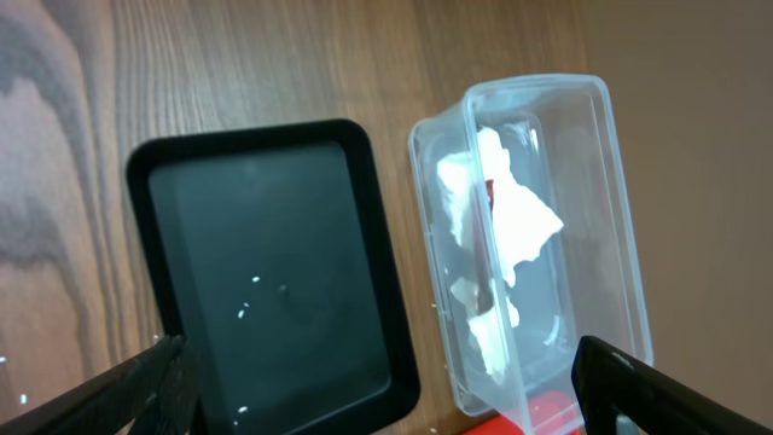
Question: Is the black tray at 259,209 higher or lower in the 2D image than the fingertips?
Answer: Higher

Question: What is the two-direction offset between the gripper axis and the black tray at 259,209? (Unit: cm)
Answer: Left by 11.1 cm, then down by 7.1 cm

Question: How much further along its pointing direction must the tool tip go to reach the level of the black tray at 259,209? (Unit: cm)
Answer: 23.8 cm

